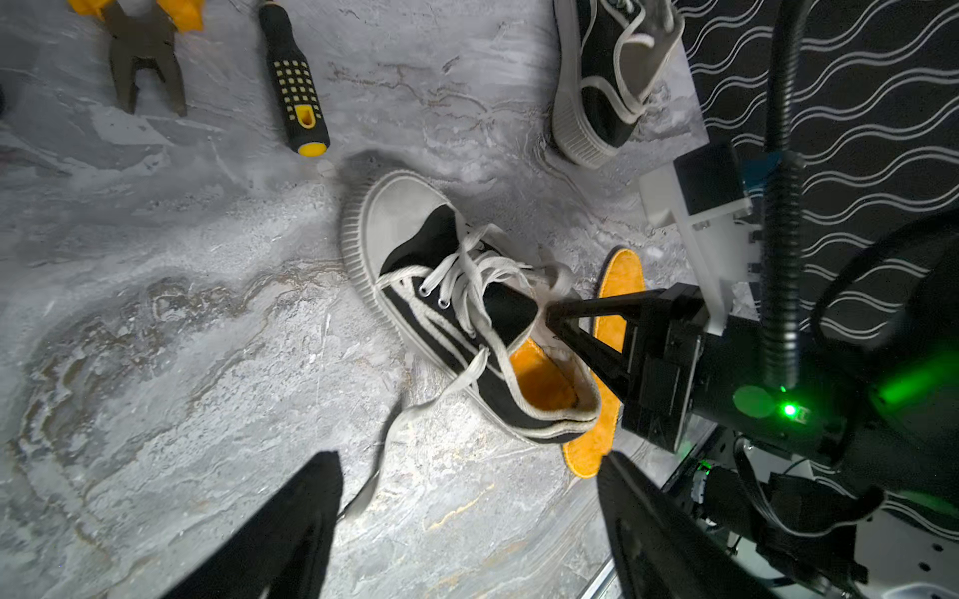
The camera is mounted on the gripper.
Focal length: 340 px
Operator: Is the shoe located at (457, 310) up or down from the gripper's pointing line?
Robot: down
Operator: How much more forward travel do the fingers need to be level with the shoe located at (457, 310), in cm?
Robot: 13.6
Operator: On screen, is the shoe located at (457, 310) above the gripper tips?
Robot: Yes
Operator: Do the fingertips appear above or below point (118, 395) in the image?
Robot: Below
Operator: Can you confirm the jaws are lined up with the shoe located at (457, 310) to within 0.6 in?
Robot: No
